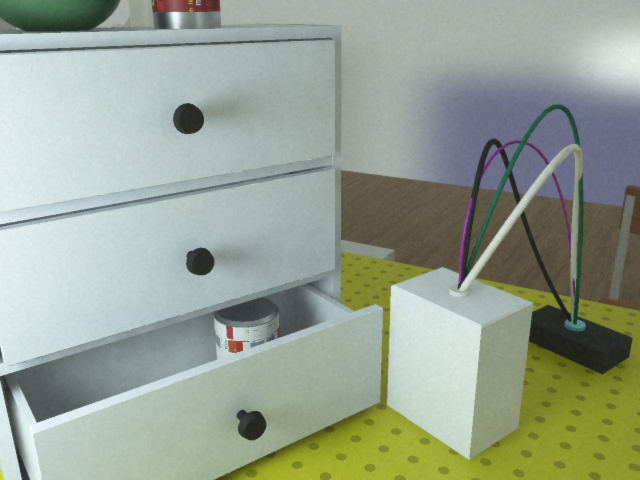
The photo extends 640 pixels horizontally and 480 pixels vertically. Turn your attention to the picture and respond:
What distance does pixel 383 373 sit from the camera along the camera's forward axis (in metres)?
0.80

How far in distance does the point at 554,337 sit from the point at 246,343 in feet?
1.41

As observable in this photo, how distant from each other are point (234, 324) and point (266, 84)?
0.844 ft

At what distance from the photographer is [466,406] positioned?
0.63 meters

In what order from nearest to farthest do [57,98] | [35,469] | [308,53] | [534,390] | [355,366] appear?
[57,98] → [35,469] → [308,53] → [355,366] → [534,390]

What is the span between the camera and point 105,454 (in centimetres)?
52.5

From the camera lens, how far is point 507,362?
0.64 m

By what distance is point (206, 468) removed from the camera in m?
0.59

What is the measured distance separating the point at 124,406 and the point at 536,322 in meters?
0.58

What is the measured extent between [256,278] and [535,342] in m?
0.43

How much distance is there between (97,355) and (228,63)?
1.122 ft

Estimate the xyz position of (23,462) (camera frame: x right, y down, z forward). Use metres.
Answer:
(-0.303, 0.227, 0.631)

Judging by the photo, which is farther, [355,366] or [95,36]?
[355,366]

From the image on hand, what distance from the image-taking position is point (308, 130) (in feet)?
2.17

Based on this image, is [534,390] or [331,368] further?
[534,390]

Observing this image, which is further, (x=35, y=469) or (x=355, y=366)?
(x=355, y=366)

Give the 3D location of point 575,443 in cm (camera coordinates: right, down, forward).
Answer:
(27.7, 22.1, 67.1)

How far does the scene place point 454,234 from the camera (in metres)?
4.05

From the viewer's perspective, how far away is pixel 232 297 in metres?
0.66

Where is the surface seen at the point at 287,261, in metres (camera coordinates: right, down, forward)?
(-0.036, 0.024, 0.694)

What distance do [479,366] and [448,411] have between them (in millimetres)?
76

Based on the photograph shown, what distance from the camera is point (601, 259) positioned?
362.3 centimetres

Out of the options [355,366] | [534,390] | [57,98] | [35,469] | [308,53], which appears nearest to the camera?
[57,98]
